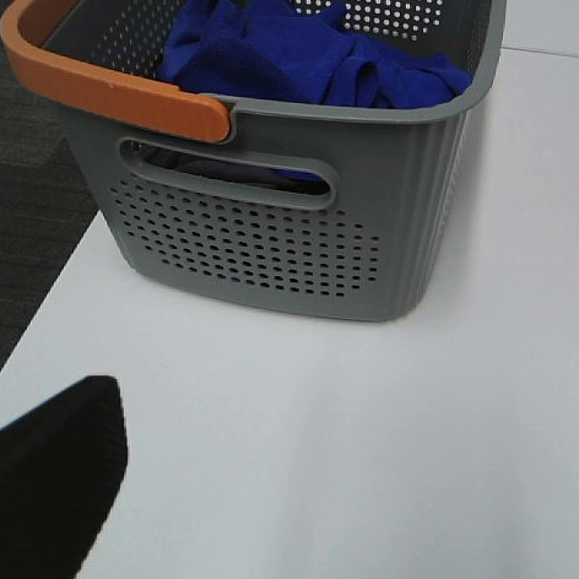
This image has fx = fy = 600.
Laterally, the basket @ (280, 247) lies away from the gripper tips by 48 millimetres left.
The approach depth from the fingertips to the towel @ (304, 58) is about 403 millimetres.
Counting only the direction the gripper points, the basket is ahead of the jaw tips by 247 millimetres.
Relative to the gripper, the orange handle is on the left.
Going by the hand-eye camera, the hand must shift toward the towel up.
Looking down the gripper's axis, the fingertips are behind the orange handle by 201 millimetres.
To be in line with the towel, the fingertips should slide 41 millimetres left.
